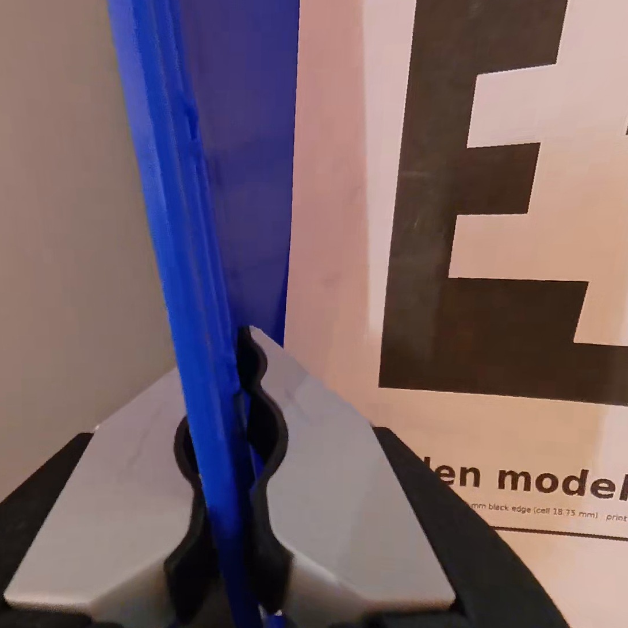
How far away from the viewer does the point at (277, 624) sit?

About 4.0 inches

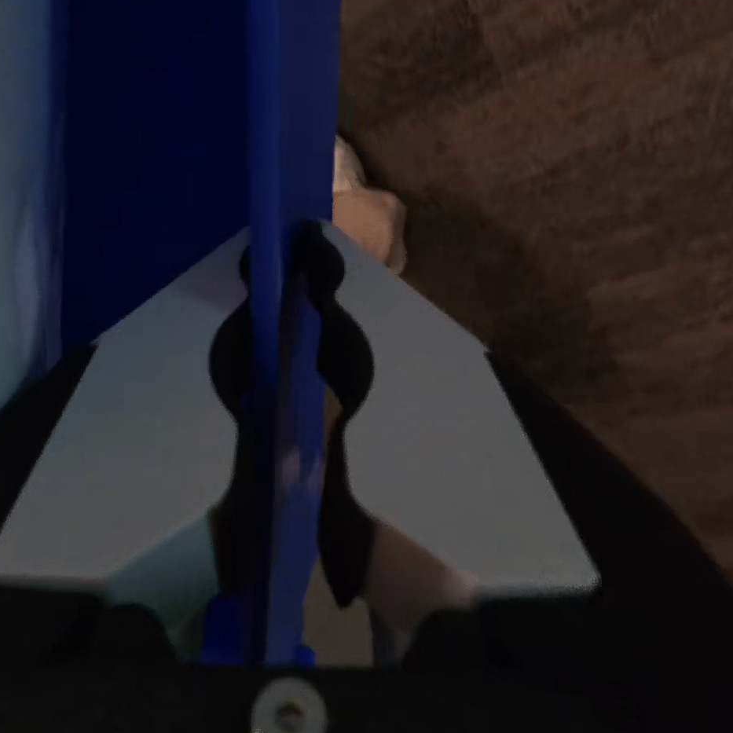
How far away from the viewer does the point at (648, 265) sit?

About 38.1 inches

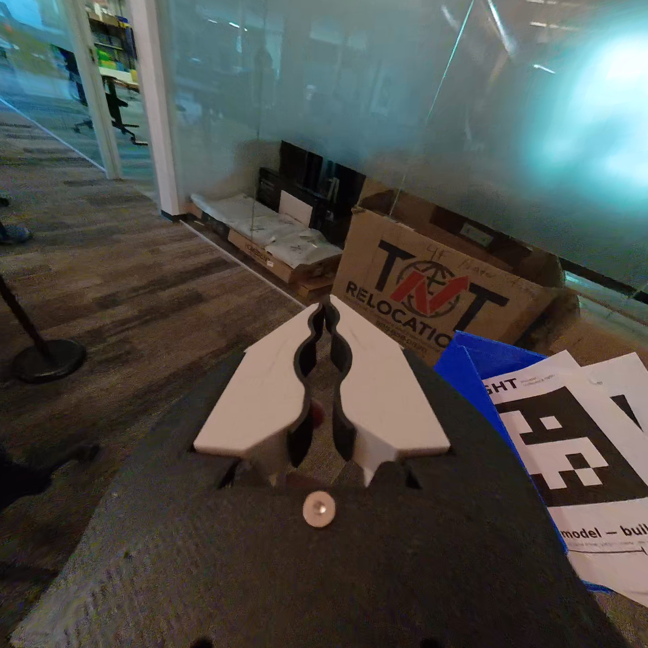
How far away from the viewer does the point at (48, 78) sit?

About 132.3 inches

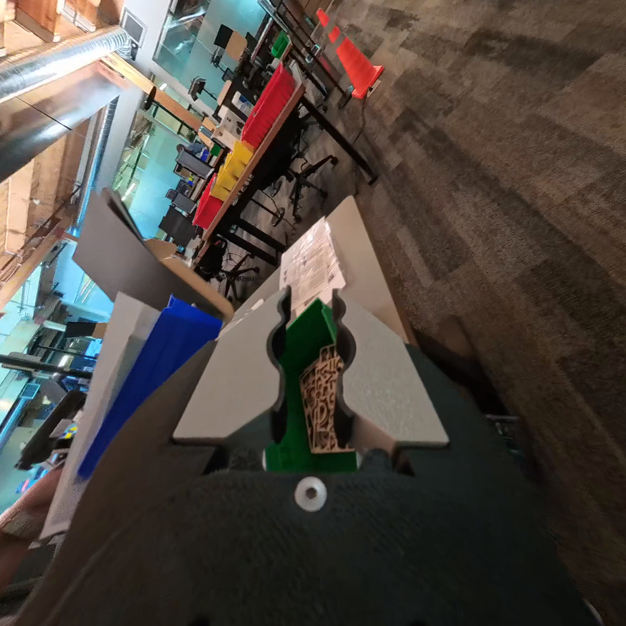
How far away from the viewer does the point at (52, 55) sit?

About 125.7 inches

